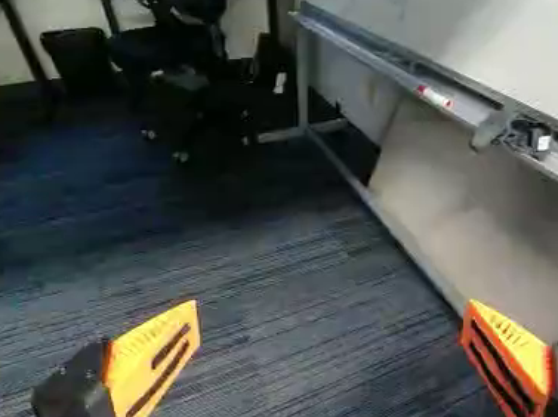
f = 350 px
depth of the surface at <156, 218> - 1638 mm.
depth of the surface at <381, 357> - 1022 mm.
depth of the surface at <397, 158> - 1434 mm.
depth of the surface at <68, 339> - 1174 mm.
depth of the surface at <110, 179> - 1901 mm.
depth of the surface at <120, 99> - 2754 mm.
